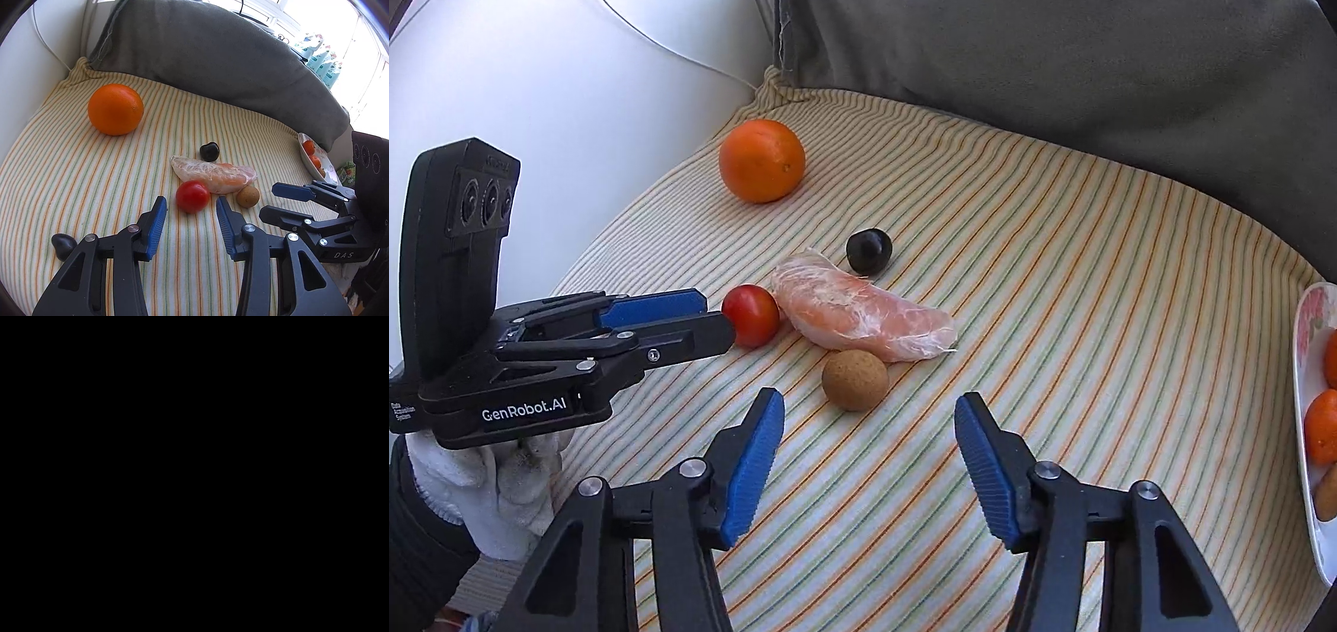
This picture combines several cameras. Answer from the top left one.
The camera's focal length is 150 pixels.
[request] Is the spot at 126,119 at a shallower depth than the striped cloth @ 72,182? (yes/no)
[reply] No.
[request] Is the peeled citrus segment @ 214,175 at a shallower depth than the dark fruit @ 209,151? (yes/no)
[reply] Yes.
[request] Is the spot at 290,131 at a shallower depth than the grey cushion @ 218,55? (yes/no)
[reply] No.
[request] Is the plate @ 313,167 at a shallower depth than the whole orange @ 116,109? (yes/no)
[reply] No.
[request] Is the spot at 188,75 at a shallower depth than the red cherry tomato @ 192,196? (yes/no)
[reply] No.
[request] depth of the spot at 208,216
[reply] 5.6 inches.
